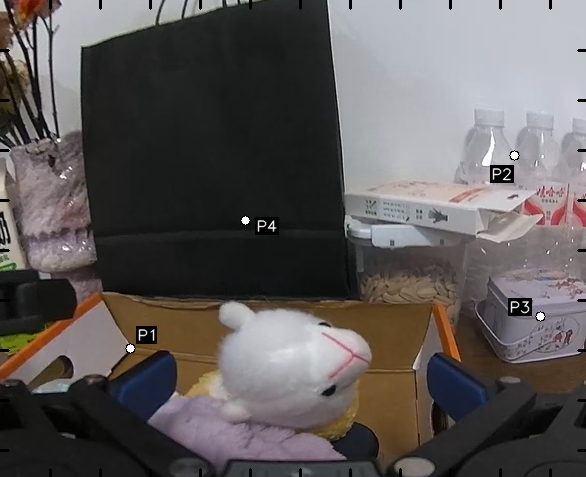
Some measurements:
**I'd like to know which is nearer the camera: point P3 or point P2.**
point P3

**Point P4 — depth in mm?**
333 mm

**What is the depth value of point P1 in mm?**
377 mm

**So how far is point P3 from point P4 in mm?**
279 mm

